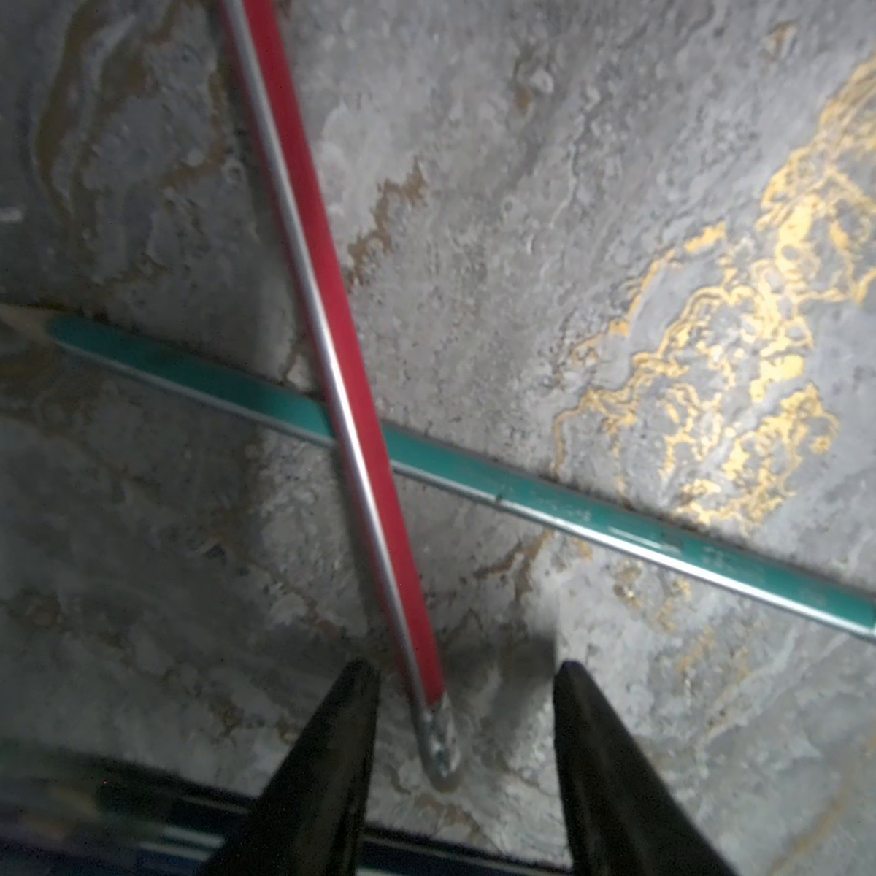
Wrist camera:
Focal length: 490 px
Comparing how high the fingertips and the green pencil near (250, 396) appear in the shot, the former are lower.
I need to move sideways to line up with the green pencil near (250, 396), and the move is 3.9 centimeters to the left.
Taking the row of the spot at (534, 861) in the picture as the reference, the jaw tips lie above it.
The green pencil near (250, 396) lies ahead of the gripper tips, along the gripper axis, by 1.6 centimeters.
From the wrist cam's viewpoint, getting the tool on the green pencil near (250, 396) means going up.
